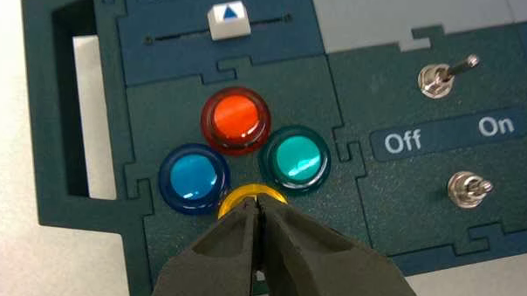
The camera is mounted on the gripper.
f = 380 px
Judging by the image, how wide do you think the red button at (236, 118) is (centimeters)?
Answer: 3.2 cm
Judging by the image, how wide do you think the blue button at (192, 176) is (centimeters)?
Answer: 3.0 cm
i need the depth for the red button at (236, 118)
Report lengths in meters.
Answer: 0.171 m
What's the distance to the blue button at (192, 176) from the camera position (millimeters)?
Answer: 166 mm
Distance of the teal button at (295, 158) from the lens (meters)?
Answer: 0.167 m
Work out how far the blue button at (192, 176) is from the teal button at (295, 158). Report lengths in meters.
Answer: 0.046 m
